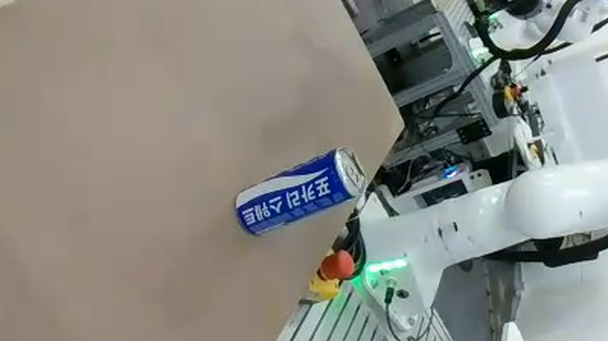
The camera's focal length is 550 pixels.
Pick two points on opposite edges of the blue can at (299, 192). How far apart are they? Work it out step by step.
True span ≈ 5.4 cm
Opposite edges: (289, 169), (309, 215)
Apparent span = √((309 − 289)² + (215 − 169)²) = 50 px
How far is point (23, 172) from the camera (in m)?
0.376
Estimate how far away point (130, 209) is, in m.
0.472
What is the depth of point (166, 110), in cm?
55.0
